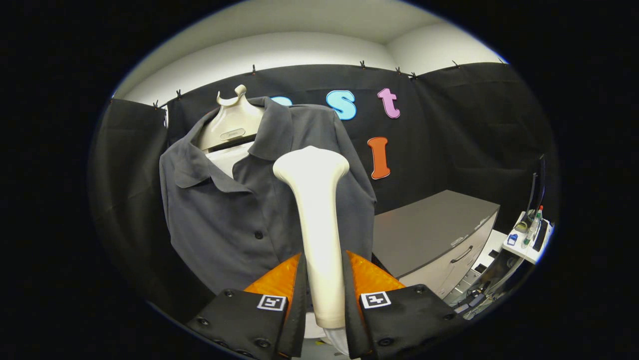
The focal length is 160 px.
Query: What's the spatial distance between the grey button-up shirt at column 224, row 215 and the grey cabinet at column 439, row 235 (cm)? Round it. Answer in JSON.
Result: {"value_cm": 52}
Query: how far away is the grey cabinet at column 439, row 235 from the camera in this shot
(in cm) Round it. Answer in JSON.
Result: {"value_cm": 36}
Query: How much distance separates the camera from the grey button-up shirt at column 224, row 215 (cm)? Round it. Answer in JSON.
Result: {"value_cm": 25}
Query: In this picture, how far from the camera is the cream garment steamer at column 319, row 220 (cm)? Round it. Answer in JSON.
Result: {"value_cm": 13}
Query: Range to the spot at column 414, row 199 (cm)? Round it. Answer in JSON.
Result: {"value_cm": 131}
